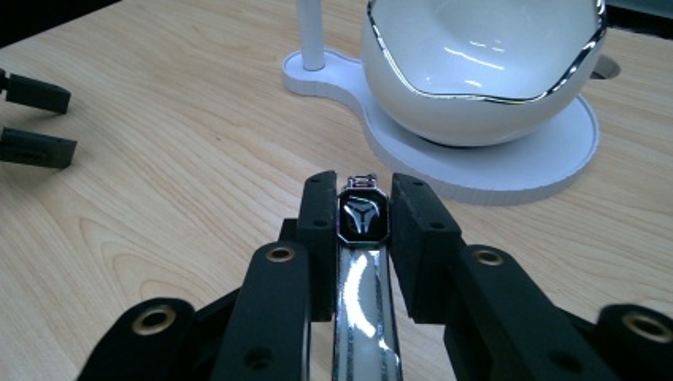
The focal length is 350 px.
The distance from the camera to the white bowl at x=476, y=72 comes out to 25.5 cm.
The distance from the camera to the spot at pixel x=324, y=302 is 8.0 cm.
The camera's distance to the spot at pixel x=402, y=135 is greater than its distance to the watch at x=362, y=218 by 14.9 cm.
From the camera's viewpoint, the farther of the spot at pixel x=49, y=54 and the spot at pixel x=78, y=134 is the spot at pixel x=49, y=54.
